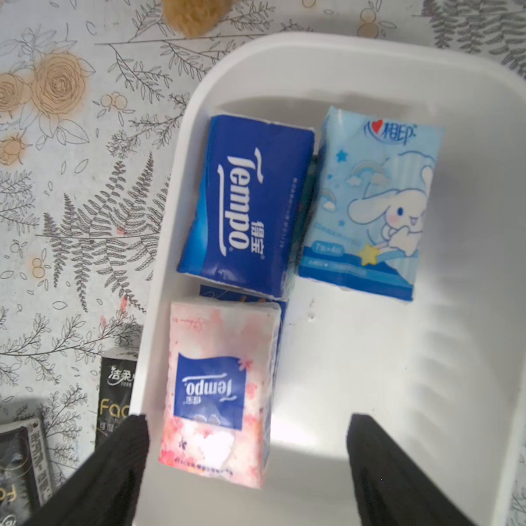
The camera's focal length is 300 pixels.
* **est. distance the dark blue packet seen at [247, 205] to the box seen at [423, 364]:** 14.5 centimeters.
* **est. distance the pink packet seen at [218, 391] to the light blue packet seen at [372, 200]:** 10.3 centimeters.
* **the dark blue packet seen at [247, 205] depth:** 13.1 centimeters.
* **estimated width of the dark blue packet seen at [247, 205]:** 4.4 centimeters.
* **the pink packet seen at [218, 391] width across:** 4.8 centimeters.
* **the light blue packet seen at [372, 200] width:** 4.6 centimeters.
